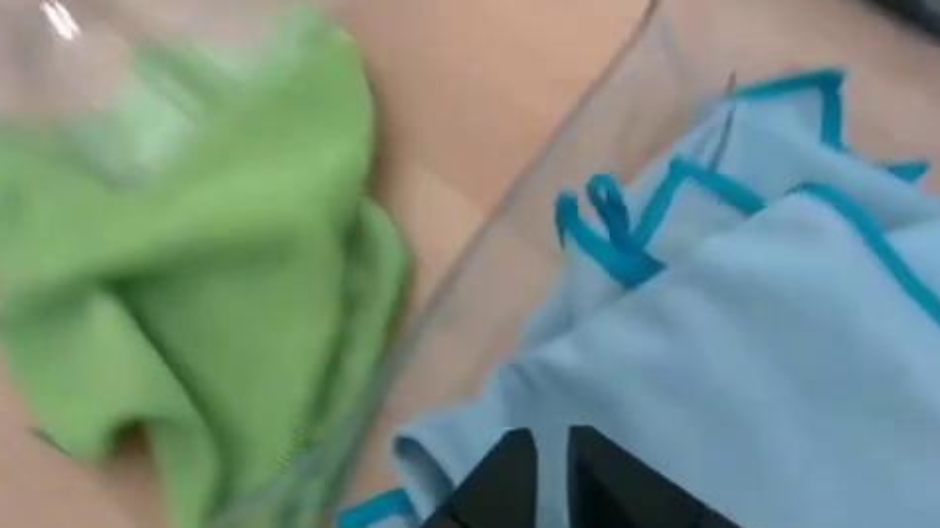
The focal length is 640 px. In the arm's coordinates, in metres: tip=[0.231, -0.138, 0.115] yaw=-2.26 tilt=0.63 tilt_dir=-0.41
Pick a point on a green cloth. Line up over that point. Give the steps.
Green cloth: pixel (190, 254)
Where the gripper would land: (583, 478)
Offset right in the picture ≈ -0.140 m
Offset up in the picture ≈ 0.080 m
Picture right, in the arm's axes = (cos(yaw), sin(yaw)) = (cos(-2.26), sin(-2.26)) = (-0.636, -0.772)
Picture up, in the arm's axes = (-sin(yaw), cos(yaw)) = (0.772, -0.636)
Move = offset right * picture right + offset up * picture up = -0.140 * (-0.636, -0.772) + 0.080 * (0.772, -0.636) = (0.151, 0.057) m
New position = tip + move = (0.231, -0.138) + (0.151, 0.057) = (0.382, -0.081) m
Distance to move = sqrt(0.151^2 + 0.057^2) = 0.161 m
Lined up already (within 0.02 m)? 0.161 >= 0.02, so no
